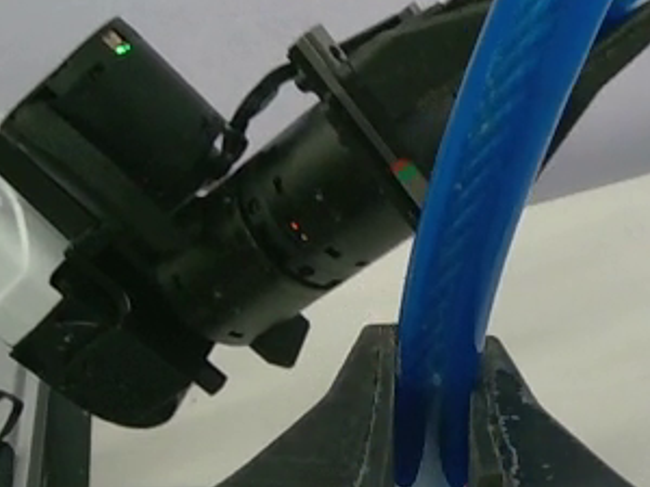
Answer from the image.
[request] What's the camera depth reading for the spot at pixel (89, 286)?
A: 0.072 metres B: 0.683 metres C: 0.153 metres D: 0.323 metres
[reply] D: 0.323 metres
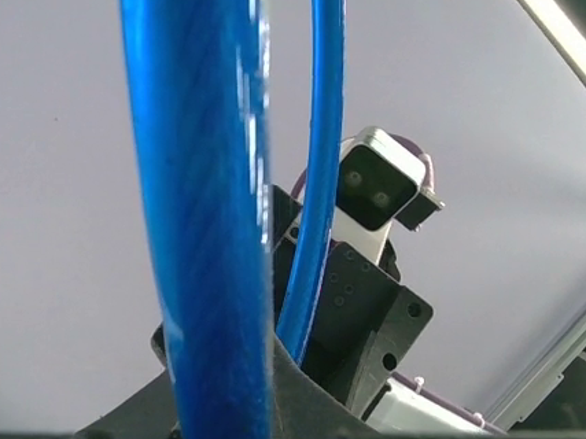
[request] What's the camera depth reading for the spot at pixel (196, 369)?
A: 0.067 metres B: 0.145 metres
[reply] A: 0.067 metres
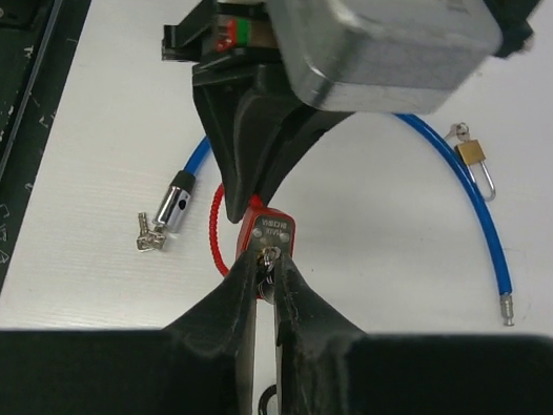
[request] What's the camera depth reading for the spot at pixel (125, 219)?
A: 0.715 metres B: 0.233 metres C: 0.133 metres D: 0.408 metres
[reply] D: 0.408 metres
